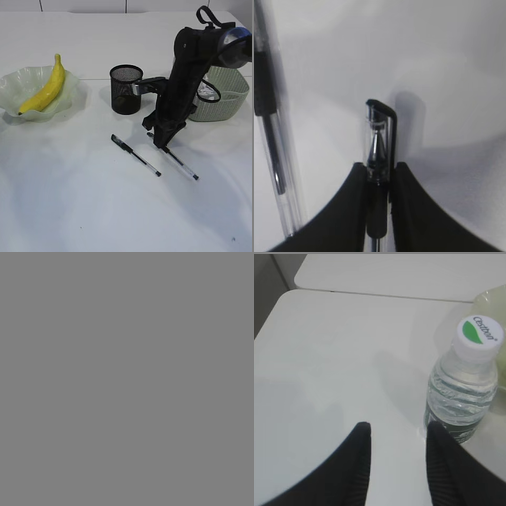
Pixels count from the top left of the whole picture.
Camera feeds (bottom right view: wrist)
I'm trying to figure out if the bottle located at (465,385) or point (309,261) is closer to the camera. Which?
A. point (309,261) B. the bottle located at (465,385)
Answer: B
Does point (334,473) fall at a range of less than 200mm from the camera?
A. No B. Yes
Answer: B
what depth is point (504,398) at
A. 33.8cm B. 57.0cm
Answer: A
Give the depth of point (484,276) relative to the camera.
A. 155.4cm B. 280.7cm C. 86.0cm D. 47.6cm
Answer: D
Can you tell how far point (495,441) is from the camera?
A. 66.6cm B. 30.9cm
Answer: B
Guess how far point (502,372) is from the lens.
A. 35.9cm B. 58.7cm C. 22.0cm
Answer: A
